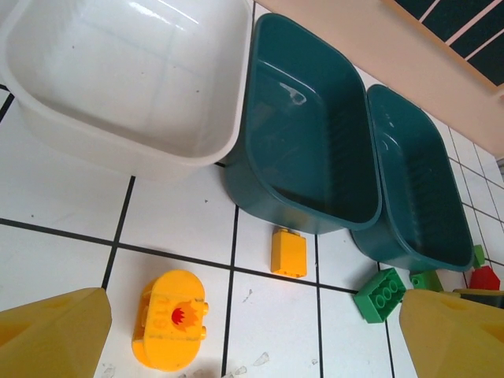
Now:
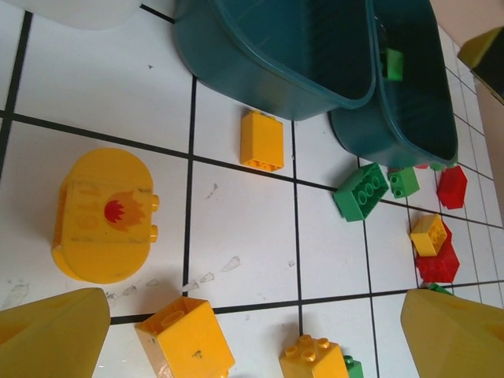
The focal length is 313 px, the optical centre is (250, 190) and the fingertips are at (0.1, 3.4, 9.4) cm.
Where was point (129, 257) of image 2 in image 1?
[185, 351]
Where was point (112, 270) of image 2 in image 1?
[173, 361]
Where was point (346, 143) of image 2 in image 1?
[365, 250]
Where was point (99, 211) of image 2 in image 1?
[168, 316]
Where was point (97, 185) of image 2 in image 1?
[168, 297]
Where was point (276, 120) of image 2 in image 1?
[300, 236]
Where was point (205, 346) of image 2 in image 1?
out of view
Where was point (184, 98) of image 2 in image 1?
[229, 222]
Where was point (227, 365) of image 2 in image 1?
out of view
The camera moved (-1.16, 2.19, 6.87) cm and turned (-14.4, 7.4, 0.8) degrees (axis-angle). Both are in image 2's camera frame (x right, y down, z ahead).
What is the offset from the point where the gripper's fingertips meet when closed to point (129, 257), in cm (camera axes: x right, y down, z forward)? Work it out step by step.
Same point in image 1: (185, 351)
Lens distortion: small
With the camera's turn undone = (185, 351) rotated by (14.4, -7.4, -0.8) degrees = (151, 266)
Disparity in x = 151 - 129 = 22 px
Pixels from centre = 151 - 250 = -99 px
Depth = (focal length × move right - pixels from centre × move ahead) / disparity = (313 × (-1.16) - (-99) × 6.87) / 22 = (-363.08 - (-680.13)) / 22 = 317.05 / 22 = 14.4 cm
Right of the camera = (x - centre x) × depth / focal length = (129 - 250) × 14.4 / 313 = -5.6 cm
Down from the camera = (y - centre y) × depth / focal length = (257 - 190) × 14.4 / 313 = 3.1 cm
Offset = (right, down, depth) - fingertips = (-5.6, 3.1, 14.4) - (0.1, 3.4, 9.4) = (-5.7, -0.3, 5.0) cm
Would closing now pinch that exact spot? no
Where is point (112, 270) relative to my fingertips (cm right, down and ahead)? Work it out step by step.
Same point in image 1: (173, 361)
Lens distortion: small
With the camera's turn undone = (173, 361) rotated by (14.4, -7.4, -0.8) degrees = (140, 275)
Disparity in x = 140 - 112 = 28 px
Pixels from centre = 140 - 250 = -110 px
Depth = (focal length × move right - pixels from centre × move ahead) / disparity = (313 × (-1.16) - (-110) × 6.87) / 28 = (-363.08 - (-755.7)) / 28 = 392.62 / 28 = 14.0 cm
Right of the camera = (x - centre x) × depth / focal length = (112 - 250) × 14.0 / 313 = -6.2 cm
Down from the camera = (y - centre y) × depth / focal length = (270 - 190) × 14.0 / 313 = 3.6 cm
Offset = (right, down, depth) - fingertips = (-6.2, 3.6, 14.0) - (0.1, 3.4, 9.4) = (-6.3, 0.2, 4.6) cm
Would closing now pinch that exact spot? no
